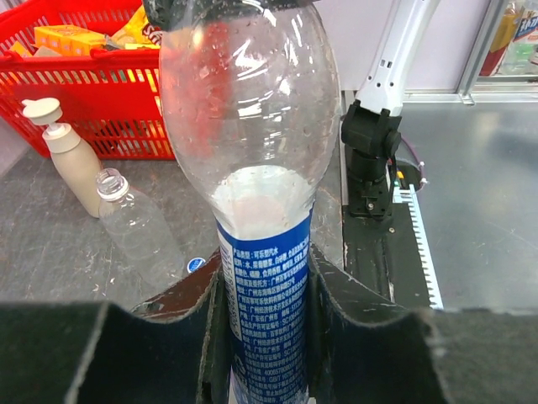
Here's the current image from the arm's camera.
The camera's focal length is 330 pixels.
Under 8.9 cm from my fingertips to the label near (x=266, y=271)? Yes
